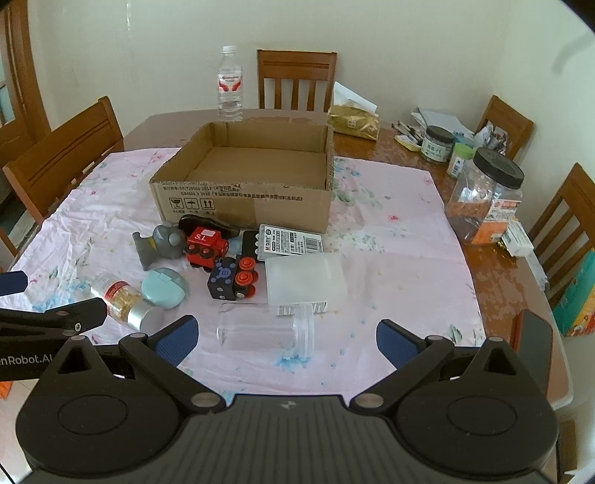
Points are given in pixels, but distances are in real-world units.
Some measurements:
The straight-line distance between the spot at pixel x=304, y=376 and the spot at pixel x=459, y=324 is 20.3 cm.
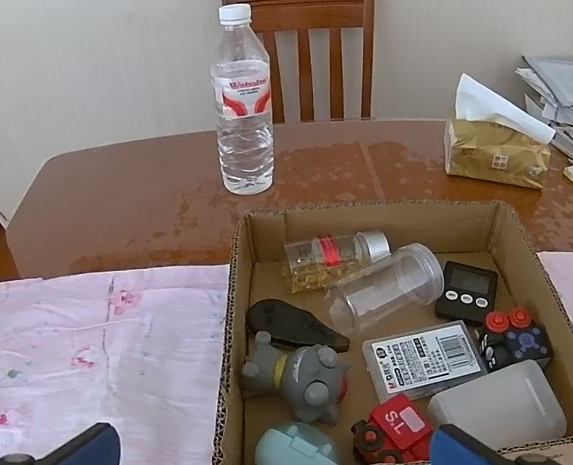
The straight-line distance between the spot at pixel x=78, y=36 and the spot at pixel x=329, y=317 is 114.2 cm.
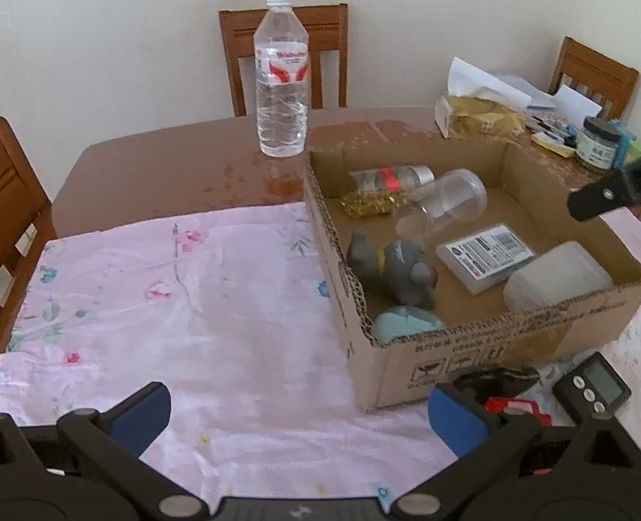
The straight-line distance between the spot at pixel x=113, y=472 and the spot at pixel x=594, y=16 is 174.2 cm.
